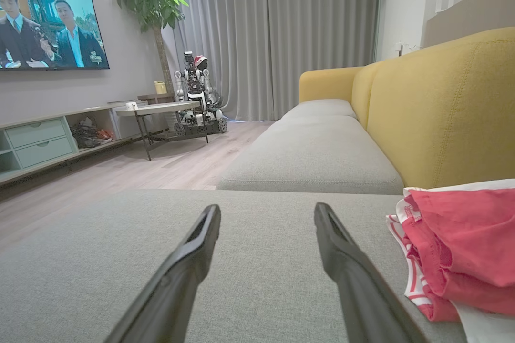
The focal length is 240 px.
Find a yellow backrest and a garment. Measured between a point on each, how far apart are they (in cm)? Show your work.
Yellow backrest: at (467, 113), depth ≈ 47.0 cm
Garment: at (90, 50), depth ≈ 232.0 cm
Offset in the image plane ≈ 252.6 cm
Depth offset = 232.0 - 47.0 = 185.0 cm
Distance = sqrt(offset in the image plane^2 + depth offset^2) = sqrt(252.6^2 + 185.0^2) = 313.1 cm
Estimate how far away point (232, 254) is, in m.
0.320
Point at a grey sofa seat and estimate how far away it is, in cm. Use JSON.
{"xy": [314, 154], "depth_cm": 76.8}
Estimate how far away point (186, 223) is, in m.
0.405
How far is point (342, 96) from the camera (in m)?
2.644
